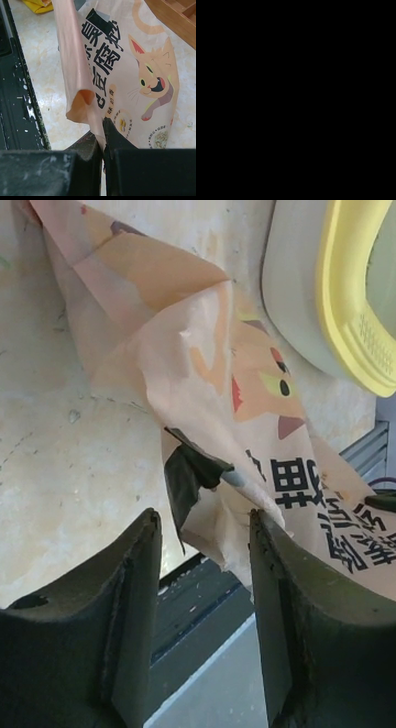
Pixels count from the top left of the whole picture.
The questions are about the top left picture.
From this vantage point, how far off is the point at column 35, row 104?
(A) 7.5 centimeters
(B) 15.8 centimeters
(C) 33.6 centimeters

C

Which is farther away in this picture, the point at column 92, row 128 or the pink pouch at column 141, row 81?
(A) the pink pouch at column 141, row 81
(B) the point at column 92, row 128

A

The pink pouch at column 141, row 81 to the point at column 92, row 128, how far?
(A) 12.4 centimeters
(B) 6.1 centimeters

A

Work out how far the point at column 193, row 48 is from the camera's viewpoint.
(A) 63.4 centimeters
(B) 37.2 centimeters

B

